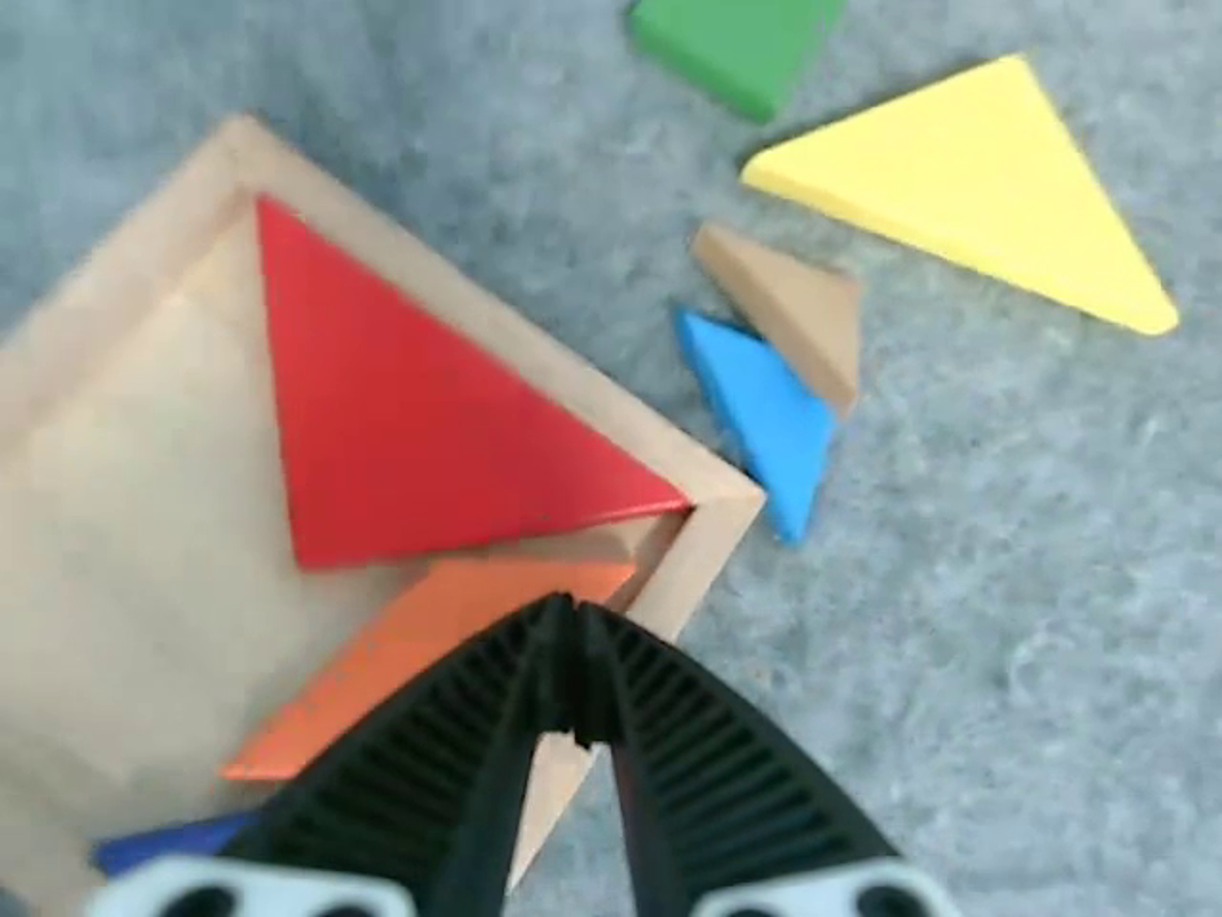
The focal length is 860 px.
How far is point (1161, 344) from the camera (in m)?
0.190
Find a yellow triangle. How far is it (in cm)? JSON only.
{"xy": [965, 170], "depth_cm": 18.1}
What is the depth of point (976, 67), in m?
0.187
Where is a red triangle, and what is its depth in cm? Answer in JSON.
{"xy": [417, 447], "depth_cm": 15.0}
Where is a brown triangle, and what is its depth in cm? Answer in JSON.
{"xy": [799, 304], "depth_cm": 16.3}
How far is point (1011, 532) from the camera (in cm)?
17.5
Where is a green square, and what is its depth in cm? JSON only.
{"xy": [745, 48], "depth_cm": 17.8}
